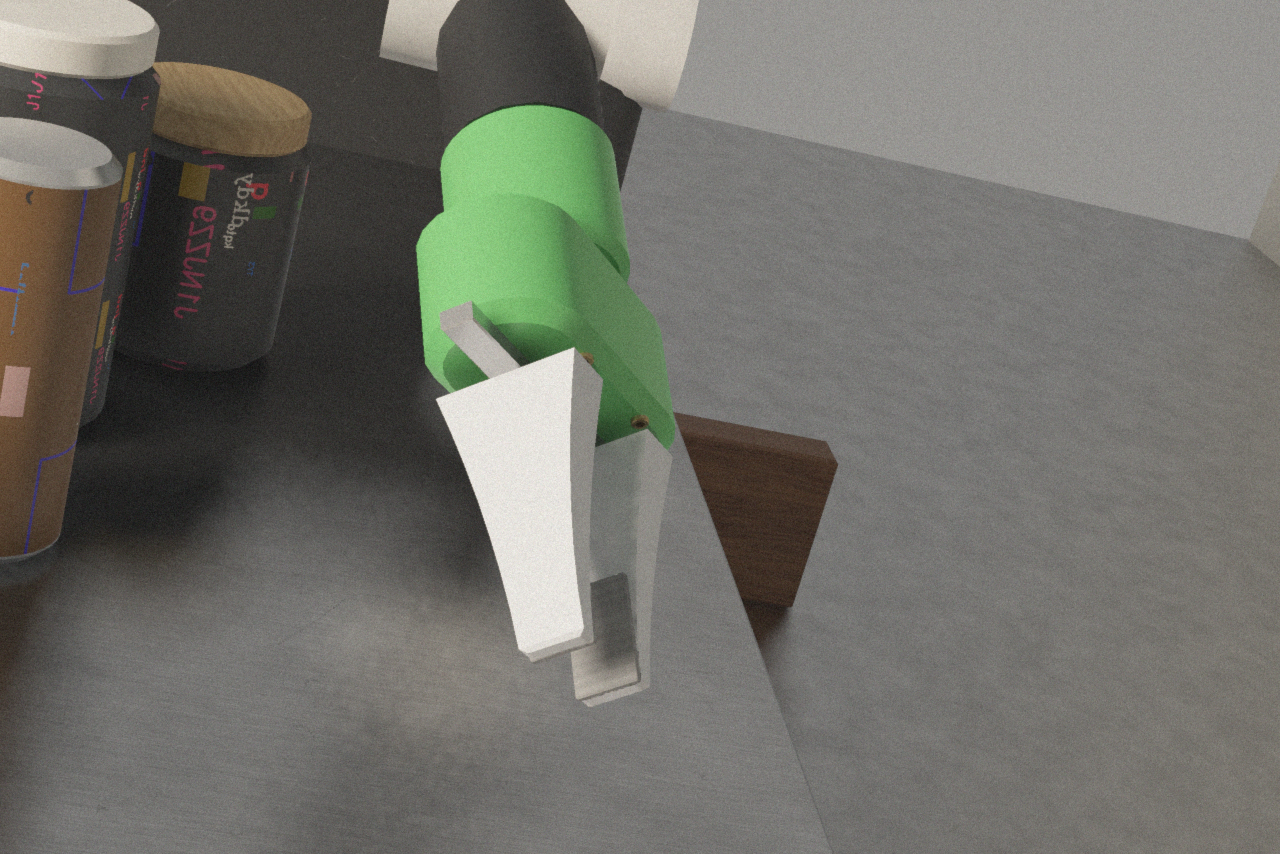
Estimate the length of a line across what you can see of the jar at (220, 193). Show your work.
Physical size ≈ 12.4 cm
Endpoints: (196, 370), (237, 72)
Apparent size = √((237 − 196)² + (370 − 72)²) = 301 px
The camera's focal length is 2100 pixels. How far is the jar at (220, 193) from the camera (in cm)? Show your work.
Depth = focal length × physical size ÷ apparent size = 2100 × 12.4 ÷ 301 = 86.5 cm
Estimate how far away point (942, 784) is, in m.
2.474
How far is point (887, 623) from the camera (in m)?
2.843
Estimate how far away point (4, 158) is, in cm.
61.7
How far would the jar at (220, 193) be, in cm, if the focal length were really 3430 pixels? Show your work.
Depth = focal length × physical size ÷ apparent size = 3430 × 12.4 ÷ 301 = 141.3 cm
